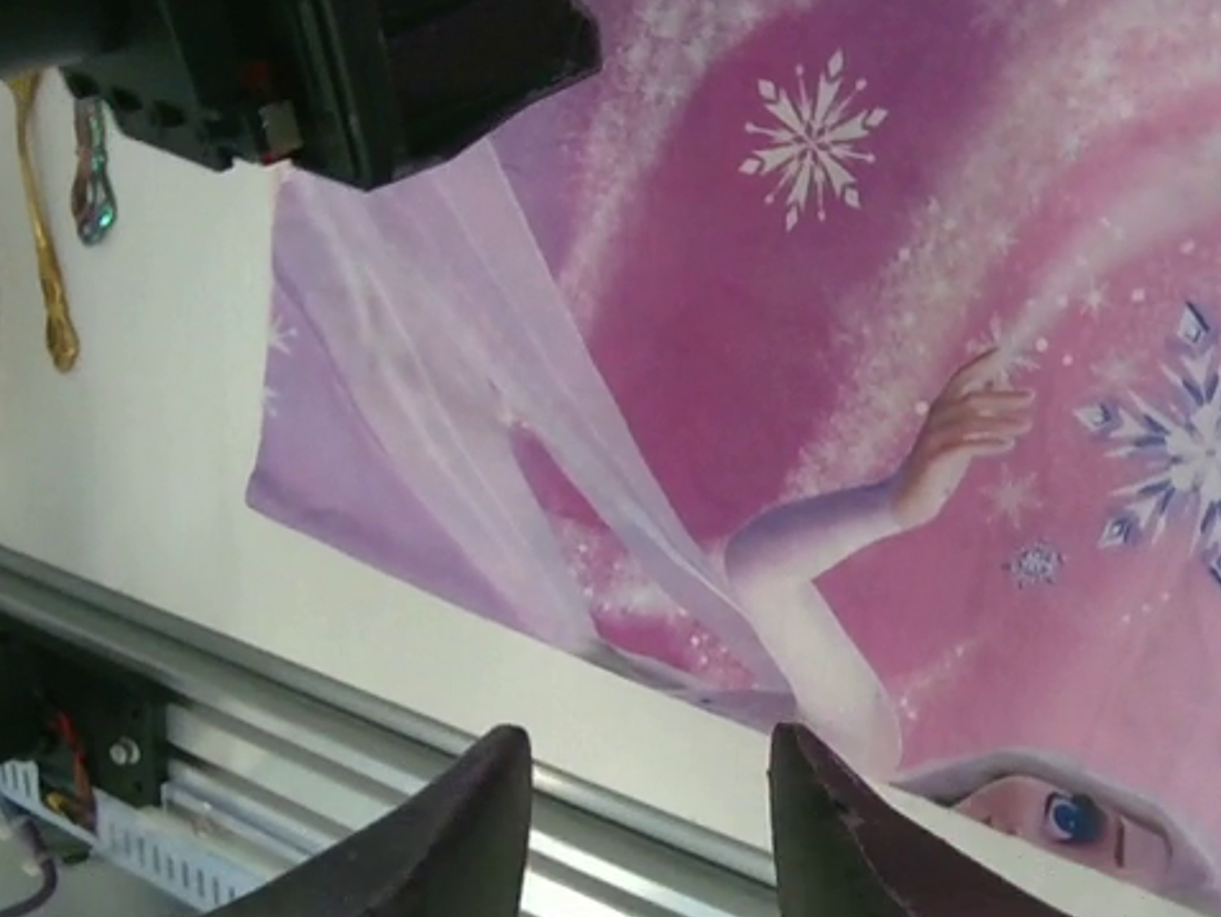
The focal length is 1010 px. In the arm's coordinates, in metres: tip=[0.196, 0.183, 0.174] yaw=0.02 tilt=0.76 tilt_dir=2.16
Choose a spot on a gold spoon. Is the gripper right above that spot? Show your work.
Gold spoon: pixel (57, 320)
Going straight down, the gripper lands at: (908, 546)
Offset right in the picture ≈ -0.379 m
Offset up in the picture ≈ 0.064 m
Picture right, in the arm's axes = (cos(yaw), sin(yaw)) = (cos(0.02), sin(0.02)) = (1.000, 0.020)
Picture up, in the arm's axes = (-sin(yaw), cos(yaw)) = (-0.020, 1.000)
Move = offset right × picture right + offset up × picture up = -0.379 × (1.000, 0.020) + 0.064 × (-0.020, 1.000) = (-0.380, 0.056) m
Goal = tip + move = (0.196, 0.183) + (-0.380, 0.056) = (-0.184, 0.239) m
Length of the move = √((-0.380)² + 0.056²) = 0.384 m
Lined up (within 0.02 m)? 0.384 ≥ 0.02, so no
